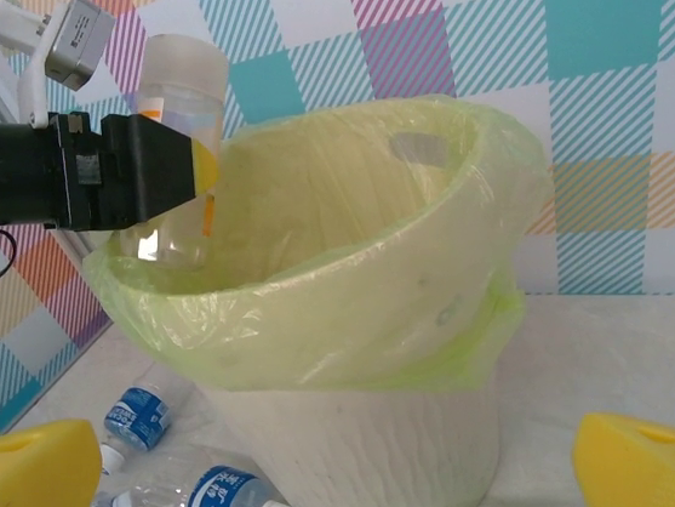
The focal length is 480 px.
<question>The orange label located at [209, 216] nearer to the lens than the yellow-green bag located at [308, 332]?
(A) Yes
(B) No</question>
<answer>B</answer>
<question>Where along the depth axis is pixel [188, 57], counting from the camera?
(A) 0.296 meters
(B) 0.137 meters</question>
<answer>A</answer>
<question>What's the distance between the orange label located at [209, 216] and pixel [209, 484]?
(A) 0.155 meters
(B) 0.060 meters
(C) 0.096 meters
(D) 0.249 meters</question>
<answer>D</answer>
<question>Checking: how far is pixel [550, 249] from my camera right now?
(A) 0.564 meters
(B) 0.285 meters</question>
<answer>A</answer>
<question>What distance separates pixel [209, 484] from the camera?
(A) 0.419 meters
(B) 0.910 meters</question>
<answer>A</answer>
